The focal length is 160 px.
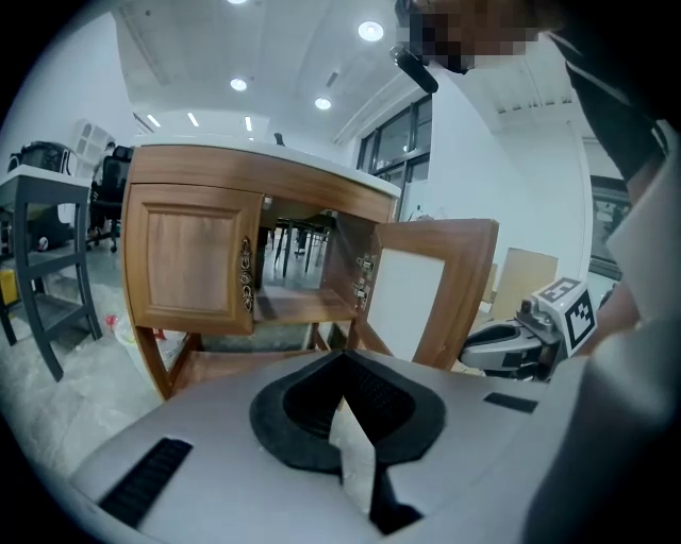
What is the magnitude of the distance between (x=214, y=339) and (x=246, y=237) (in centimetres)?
69.2

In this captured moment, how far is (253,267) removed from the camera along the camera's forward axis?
0.275m

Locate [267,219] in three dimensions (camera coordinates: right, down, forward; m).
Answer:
(-0.199, -0.140, 0.401)

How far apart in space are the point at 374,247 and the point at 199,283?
0.384 meters

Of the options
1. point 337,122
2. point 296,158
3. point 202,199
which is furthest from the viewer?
point 337,122

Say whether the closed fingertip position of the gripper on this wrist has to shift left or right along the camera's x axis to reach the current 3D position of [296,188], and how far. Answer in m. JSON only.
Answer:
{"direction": "left", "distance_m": 0.093}

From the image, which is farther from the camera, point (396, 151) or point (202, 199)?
point (396, 151)

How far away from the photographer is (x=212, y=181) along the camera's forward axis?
0.212m

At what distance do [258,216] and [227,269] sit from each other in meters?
0.113

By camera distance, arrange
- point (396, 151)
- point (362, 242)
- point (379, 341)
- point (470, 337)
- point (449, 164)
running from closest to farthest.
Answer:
point (470, 337) < point (379, 341) < point (362, 242) < point (449, 164) < point (396, 151)

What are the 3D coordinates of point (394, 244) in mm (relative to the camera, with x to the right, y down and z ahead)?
(108, -54, 319)

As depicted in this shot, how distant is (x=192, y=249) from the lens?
0.225m

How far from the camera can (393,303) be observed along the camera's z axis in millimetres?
303

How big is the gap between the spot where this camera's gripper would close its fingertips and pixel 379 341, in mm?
243

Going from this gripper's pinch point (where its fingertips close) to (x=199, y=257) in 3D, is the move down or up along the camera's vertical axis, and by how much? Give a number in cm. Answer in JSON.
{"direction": "up", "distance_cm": 7.7}

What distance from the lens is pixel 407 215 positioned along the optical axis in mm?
3426

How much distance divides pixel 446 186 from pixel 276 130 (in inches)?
242.69

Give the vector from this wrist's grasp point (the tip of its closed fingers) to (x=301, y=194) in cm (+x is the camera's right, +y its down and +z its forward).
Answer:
(-8.4, -19.9, 17.5)

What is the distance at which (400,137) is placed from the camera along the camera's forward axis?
11.805ft

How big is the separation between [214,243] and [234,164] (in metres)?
0.146

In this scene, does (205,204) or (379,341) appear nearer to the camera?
(205,204)

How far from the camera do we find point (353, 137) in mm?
5210

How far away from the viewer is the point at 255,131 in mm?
4337

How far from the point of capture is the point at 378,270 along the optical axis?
370mm

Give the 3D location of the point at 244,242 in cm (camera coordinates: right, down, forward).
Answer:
(-17.3, -5.1, 26.0)

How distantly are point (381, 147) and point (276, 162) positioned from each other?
583.5cm

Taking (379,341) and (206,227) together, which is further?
(379,341)
